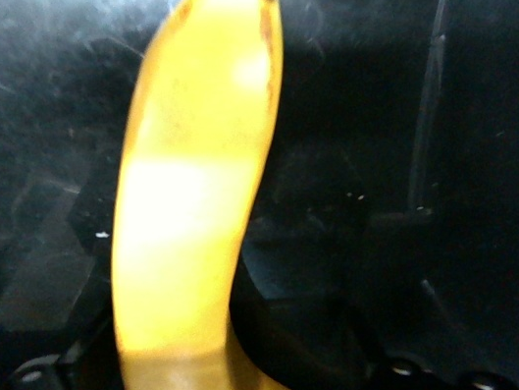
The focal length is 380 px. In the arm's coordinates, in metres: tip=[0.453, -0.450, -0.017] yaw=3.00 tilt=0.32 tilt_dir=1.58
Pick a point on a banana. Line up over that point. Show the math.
Banana: at (190, 209)
Going straight down, the gripper lands at: (233, 317)
Gap right in the picture ≈ -0.008 m
Gap up in the picture ≈ 0.075 m
Picture right, in the arm's axes = (cos(yaw), sin(yaw)) = (cos(3.00), sin(3.00)) = (-0.990, 0.141)
Picture up, in the arm's axes = (-sin(yaw), cos(yaw)) = (-0.141, -0.990)
Move = gap right × picture right + gap up × picture up = -0.008 × (-0.990, 0.141) + 0.075 × (-0.141, -0.990) = (-0.003, -0.075) m
New position = tip + move = (0.453, -0.450) + (-0.003, -0.075) = (0.450, -0.525) m
Length of the move = √((-0.003)² + (-0.075)²) = 0.075 m
Lined up to begin with (within 0.02 m)? 0.075 ≥ 0.02, so no
